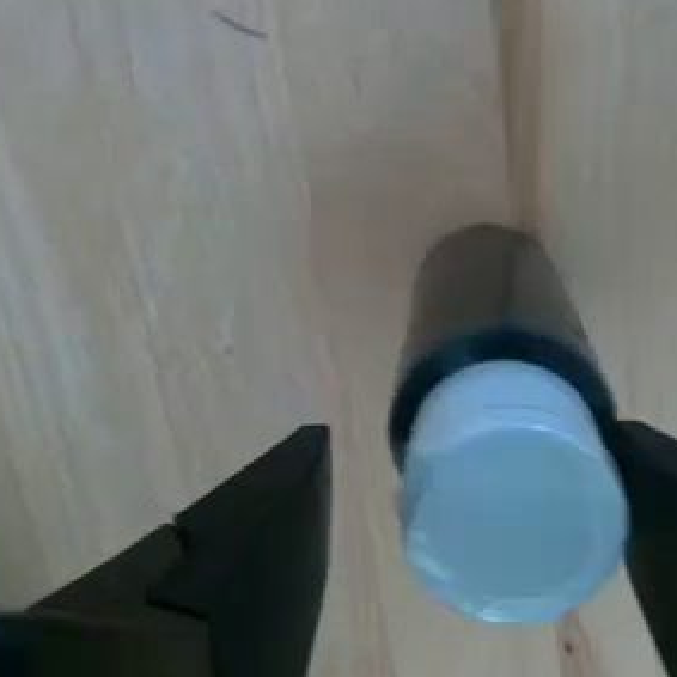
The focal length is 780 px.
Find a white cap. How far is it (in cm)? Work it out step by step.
Location: (513, 498)
Edge pixels: (514, 362), (514, 620)
Apparent span = 620 − 362 = 258 px
Physical span ≈ 3.0 cm
Depth = focal length × physical span ÷ apparent span = 780 × 3.0 ÷ 258 = 9.1 cm
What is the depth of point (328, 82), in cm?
16.8
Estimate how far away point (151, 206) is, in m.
0.18
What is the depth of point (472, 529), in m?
0.09
